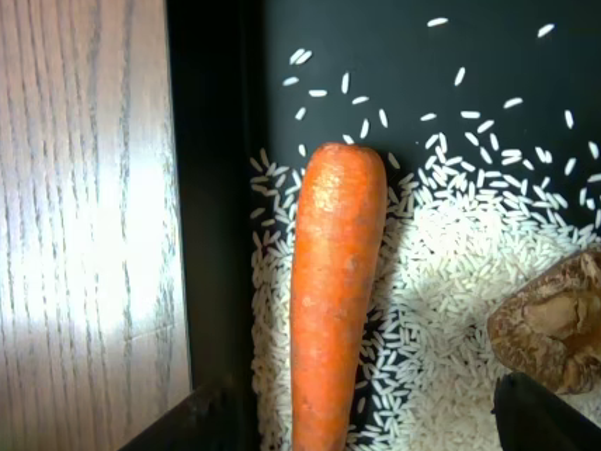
<question>The orange carrot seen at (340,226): offset from the fingertips, in the hand frame? Measure in cm. Return JSON. Count right and down and forward as positive.</question>
<answer>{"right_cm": -0.8, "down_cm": -1.3, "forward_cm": 5.7}</answer>
<question>Is the separation between the brown food scrap and the tool tip below 5.9 cm? Return JSON.</question>
<answer>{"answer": false}</answer>
